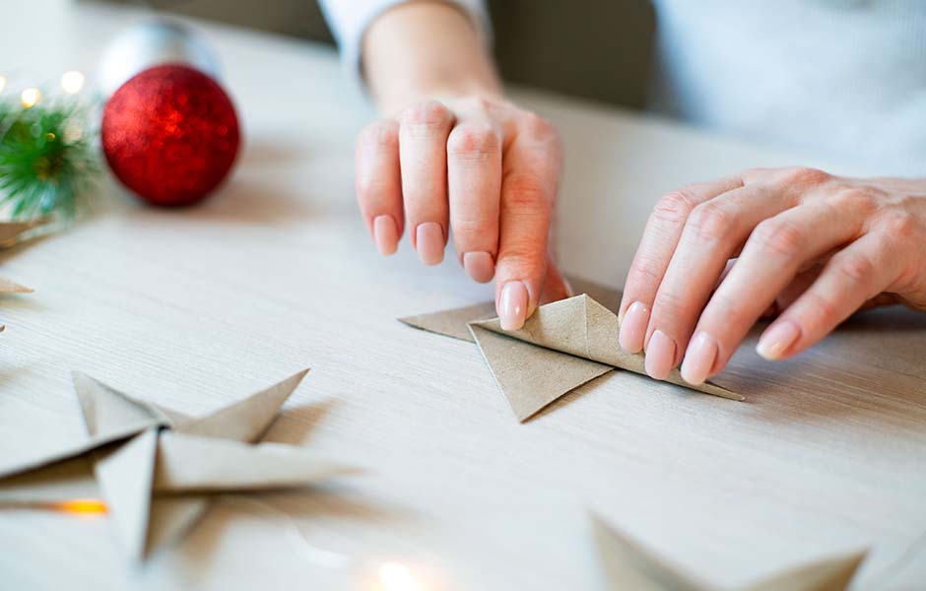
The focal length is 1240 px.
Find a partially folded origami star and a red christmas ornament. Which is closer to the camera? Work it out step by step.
Partially folded origami star: at (548, 350), depth ≈ 47.5 cm
Red christmas ornament: at (170, 135), depth ≈ 54.2 cm
Comparison: 47.5 < 54.2
Closer: partially folded origami star
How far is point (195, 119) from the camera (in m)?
0.546
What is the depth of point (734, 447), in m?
0.434
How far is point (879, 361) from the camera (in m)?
0.487
